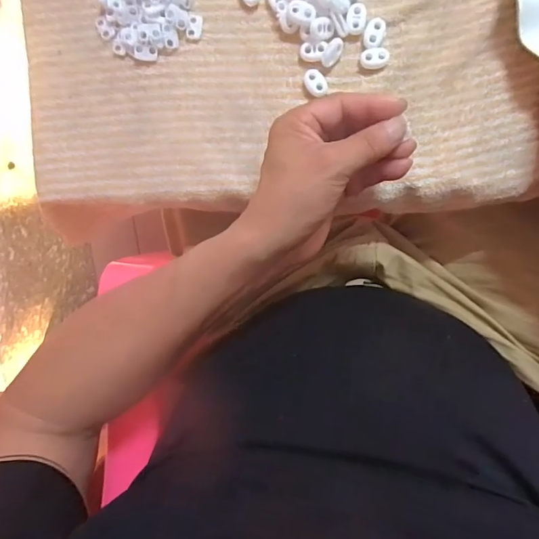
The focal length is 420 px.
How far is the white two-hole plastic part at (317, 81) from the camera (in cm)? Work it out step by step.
Endpoints: (315, 69), (315, 97)
Real span ≈ 2.3 cm
Span in pixels = 97 - 69 = 28 px
Distance = focal length × real span / span in pixels = 420 × 2.3 / 28 = 34.5 cm
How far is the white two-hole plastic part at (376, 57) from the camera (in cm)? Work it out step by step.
Endpoints: (359, 58), (389, 58)
Real span ≈ 2.3 cm
Span in pixels = 389 - 359 = 30 px
Distance = focal length × real span / span in pixels = 420 × 2.3 / 30 = 32.2 cm
